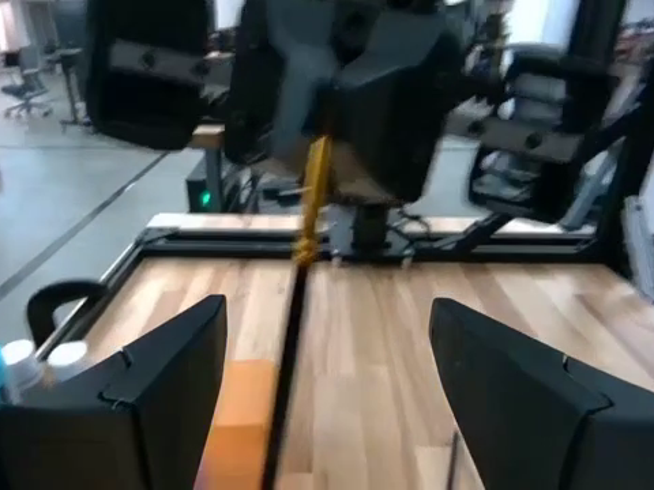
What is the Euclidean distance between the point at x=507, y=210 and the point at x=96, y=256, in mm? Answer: 2526 mm
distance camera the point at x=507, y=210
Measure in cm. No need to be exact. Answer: 18 cm
